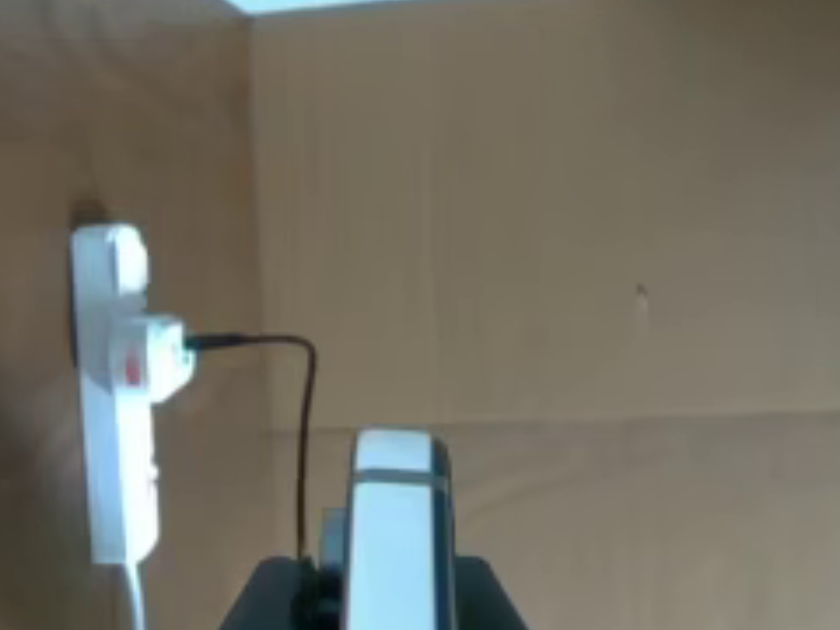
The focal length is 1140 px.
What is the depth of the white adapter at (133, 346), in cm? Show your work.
True size ~ 20.7 cm
Endpoints: (125, 227), (149, 551)
Size in the image = sqrt((149 - 125)**2 + (551 - 227)**2) = 325 px
Depth = focal length * true size / size in the image = 1140 * 20.7 / 325 = 72.6 cm
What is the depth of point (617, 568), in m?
1.043
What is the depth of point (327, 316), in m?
1.104
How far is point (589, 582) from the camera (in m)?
1.048
